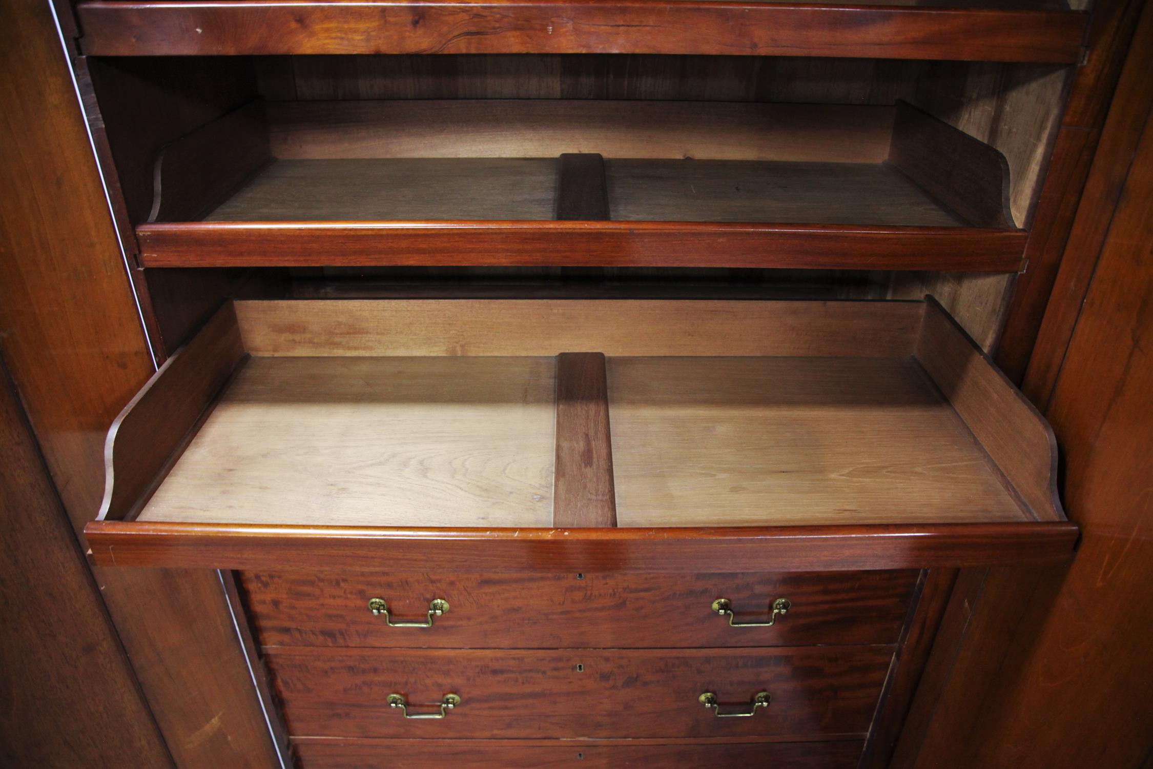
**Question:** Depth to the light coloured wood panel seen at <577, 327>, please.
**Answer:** 1285 mm

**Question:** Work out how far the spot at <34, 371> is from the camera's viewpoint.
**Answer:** 1067 mm

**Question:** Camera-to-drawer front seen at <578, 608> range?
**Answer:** 1154 mm

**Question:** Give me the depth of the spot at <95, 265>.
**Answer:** 1036 mm

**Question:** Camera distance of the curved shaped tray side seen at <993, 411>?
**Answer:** 1121 mm

